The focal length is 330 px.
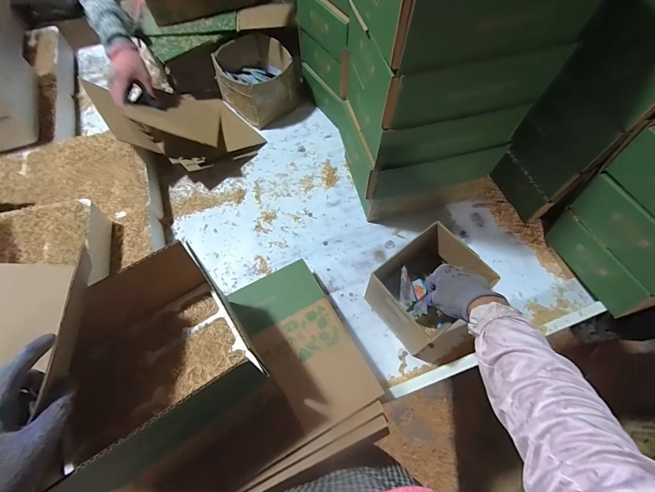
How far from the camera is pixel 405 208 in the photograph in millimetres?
692

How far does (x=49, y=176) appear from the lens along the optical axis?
2.277 feet

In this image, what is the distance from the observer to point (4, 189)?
659mm

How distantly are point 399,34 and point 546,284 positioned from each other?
55.5 cm

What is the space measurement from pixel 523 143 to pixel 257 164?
1.867 ft

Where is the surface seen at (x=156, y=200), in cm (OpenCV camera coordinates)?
(-37.1, -9.8, 70.9)

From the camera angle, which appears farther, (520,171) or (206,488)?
(520,171)

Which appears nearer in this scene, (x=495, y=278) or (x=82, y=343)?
(x=82, y=343)

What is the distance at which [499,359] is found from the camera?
1.175 feet

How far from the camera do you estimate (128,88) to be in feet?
2.148

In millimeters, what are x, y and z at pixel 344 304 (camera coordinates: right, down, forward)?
(33, 113, 636)

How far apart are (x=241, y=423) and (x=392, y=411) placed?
97.4cm

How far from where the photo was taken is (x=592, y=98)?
0.495m

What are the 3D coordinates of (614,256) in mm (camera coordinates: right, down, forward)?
(480, 18, 548)

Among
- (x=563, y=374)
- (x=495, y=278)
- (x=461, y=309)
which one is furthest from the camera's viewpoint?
(x=495, y=278)

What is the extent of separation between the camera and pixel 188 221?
2.381 ft

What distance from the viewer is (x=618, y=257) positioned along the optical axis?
54.2 cm

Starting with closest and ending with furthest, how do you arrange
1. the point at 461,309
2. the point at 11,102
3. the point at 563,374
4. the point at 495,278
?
1. the point at 563,374
2. the point at 461,309
3. the point at 495,278
4. the point at 11,102

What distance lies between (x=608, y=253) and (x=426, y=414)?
0.954 metres

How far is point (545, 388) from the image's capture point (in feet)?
0.999

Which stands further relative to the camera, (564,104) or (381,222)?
(381,222)

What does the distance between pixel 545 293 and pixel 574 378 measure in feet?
1.255

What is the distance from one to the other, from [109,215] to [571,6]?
2.586 ft
